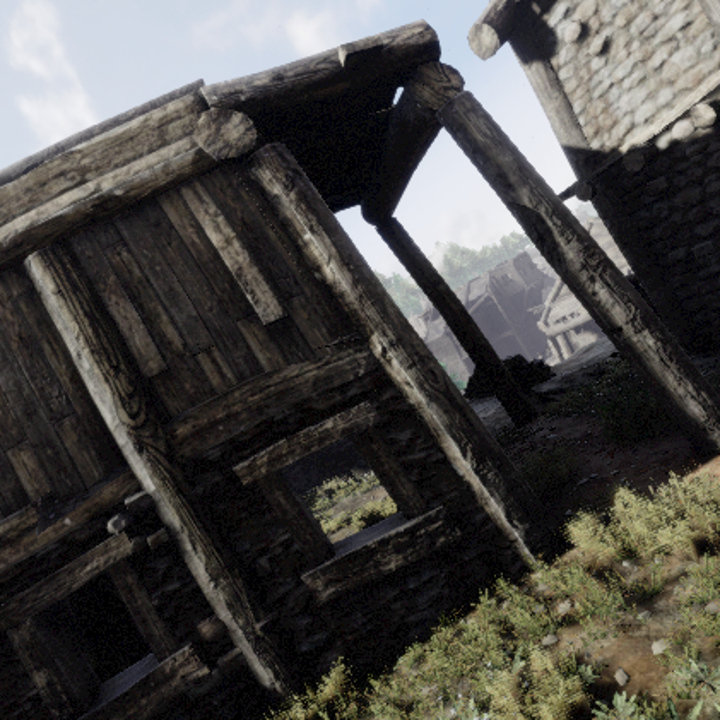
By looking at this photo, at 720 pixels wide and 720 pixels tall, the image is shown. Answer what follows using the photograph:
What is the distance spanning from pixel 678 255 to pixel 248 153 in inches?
249

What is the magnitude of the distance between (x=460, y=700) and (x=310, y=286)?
136 inches

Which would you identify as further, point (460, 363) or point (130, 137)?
point (460, 363)

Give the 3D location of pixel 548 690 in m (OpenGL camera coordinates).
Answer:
(1.12, -1.98, -3.59)

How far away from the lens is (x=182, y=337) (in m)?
5.09

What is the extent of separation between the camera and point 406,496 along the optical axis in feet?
16.8

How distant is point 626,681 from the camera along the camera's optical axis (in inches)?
137

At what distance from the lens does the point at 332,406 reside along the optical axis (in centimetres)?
514

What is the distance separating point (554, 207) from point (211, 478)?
4145 millimetres

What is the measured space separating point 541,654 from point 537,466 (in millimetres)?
2657

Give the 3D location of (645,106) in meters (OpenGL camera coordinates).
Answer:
(3.86, 3.48, -7.51)

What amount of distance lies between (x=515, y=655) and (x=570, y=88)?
25.6 ft

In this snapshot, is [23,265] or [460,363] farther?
[460,363]

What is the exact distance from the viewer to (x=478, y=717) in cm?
371

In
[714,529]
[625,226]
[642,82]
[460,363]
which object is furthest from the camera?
[460,363]

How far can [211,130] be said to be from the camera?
5.08 m

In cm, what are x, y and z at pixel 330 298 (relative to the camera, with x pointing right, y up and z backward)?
(-30, 61, -520)

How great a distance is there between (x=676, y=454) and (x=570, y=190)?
4.87m

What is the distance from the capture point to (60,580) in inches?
188

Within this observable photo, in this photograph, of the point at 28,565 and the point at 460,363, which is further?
the point at 460,363

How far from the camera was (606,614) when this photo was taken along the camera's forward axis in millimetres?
3884

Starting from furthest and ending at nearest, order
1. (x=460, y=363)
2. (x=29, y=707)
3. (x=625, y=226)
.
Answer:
(x=460, y=363), (x=625, y=226), (x=29, y=707)

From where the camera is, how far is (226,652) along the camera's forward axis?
4.87 meters
